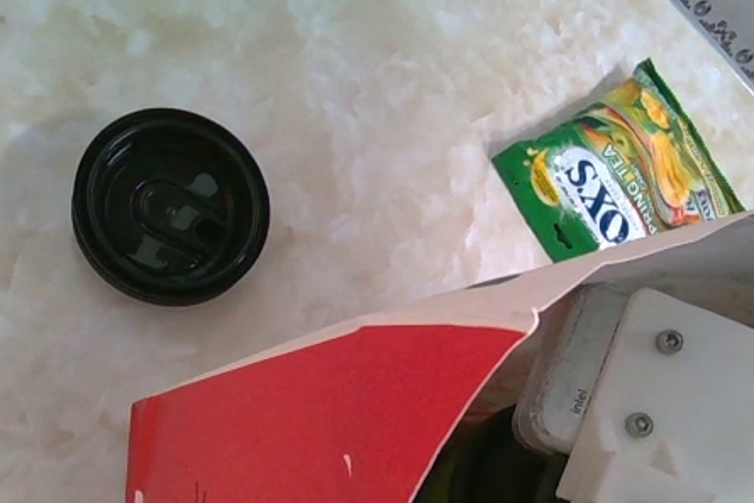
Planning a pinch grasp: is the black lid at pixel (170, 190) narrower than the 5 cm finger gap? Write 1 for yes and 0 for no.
0
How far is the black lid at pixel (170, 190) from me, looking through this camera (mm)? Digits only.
322
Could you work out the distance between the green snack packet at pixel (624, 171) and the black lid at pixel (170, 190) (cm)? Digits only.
28.4
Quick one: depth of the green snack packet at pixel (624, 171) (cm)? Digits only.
42.4
